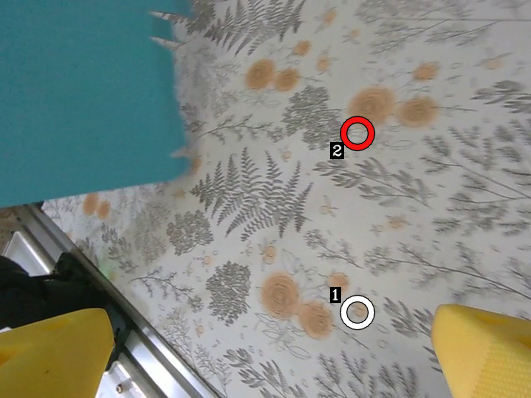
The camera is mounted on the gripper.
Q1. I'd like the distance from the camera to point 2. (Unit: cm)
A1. 30.0 cm

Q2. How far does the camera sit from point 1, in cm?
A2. 26.3 cm

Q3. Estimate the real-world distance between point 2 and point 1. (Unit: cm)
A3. 15.8 cm

